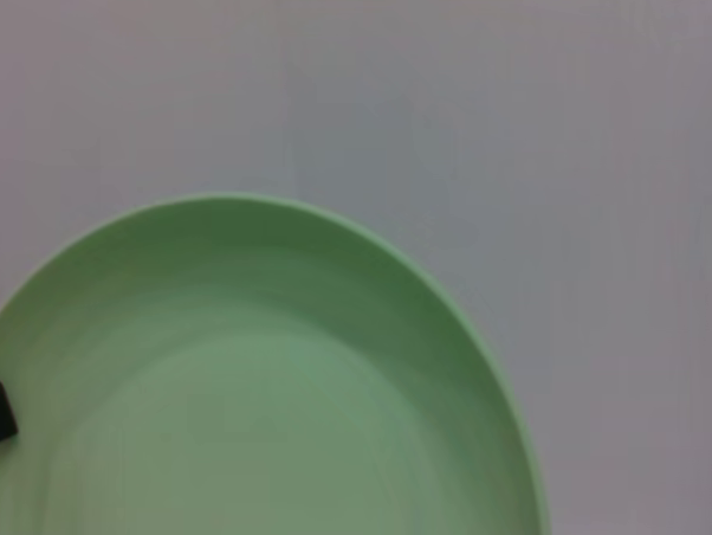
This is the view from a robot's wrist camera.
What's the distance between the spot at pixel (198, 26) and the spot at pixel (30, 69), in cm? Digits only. 7.1
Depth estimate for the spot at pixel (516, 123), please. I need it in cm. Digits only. 28.3
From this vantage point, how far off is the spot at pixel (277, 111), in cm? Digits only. 29.2
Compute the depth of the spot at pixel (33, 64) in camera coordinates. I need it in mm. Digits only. 298
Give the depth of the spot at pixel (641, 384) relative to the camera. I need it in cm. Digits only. 27.6
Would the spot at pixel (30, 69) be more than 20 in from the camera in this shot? no
